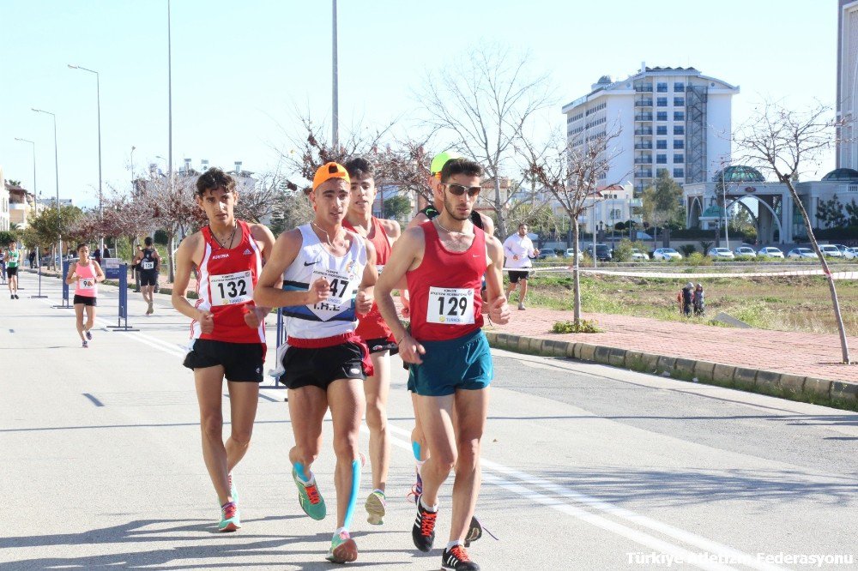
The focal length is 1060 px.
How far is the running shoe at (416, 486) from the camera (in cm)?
602.0
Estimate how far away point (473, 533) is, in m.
5.227
